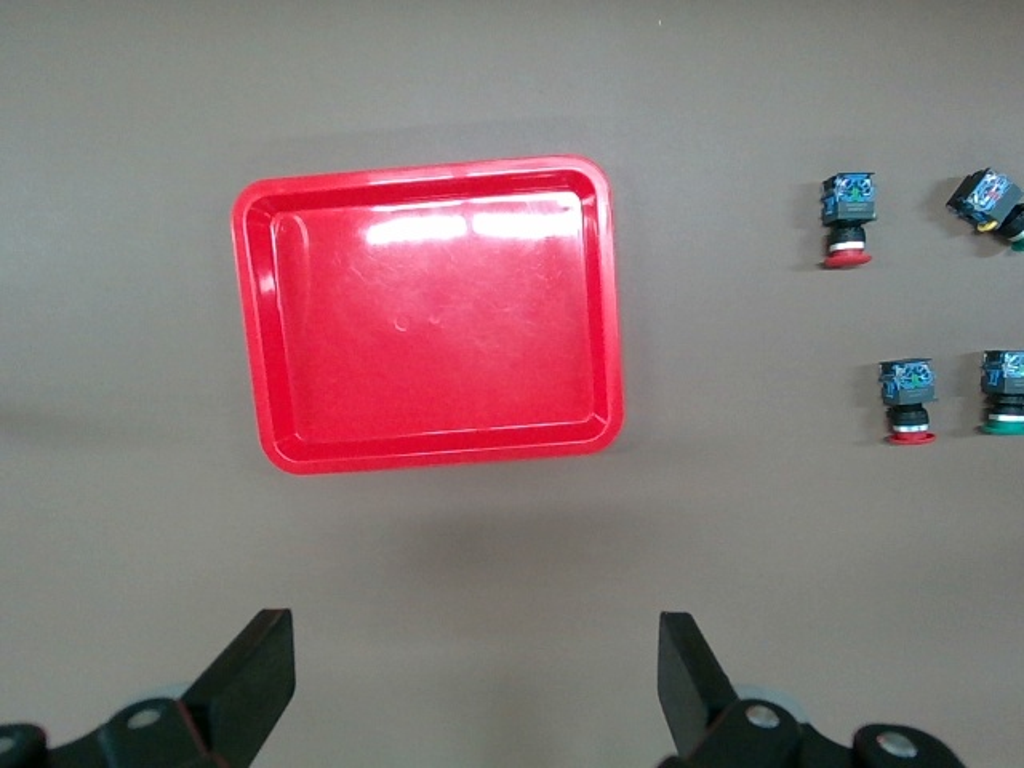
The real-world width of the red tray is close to 13.0 inches.
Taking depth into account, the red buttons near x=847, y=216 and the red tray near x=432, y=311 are 14.9 inches apart.
